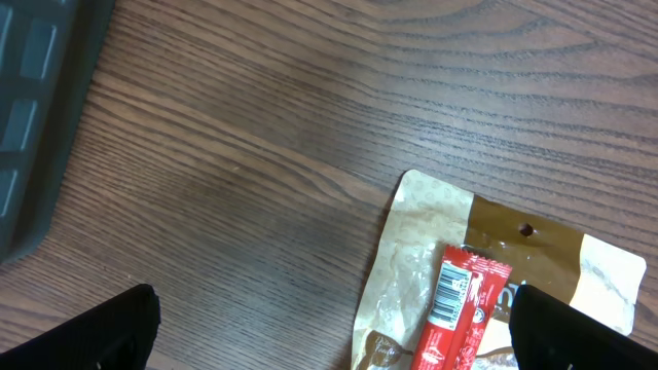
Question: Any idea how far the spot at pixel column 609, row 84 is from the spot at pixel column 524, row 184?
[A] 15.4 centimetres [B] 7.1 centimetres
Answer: B

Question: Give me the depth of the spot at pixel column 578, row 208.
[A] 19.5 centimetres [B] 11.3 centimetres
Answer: A

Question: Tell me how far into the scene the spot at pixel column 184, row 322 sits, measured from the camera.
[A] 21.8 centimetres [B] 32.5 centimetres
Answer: A

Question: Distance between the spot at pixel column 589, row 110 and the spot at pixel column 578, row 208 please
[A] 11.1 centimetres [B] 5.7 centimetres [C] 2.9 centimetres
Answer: B

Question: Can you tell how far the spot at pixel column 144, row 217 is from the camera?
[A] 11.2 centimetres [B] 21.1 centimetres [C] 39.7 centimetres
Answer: B

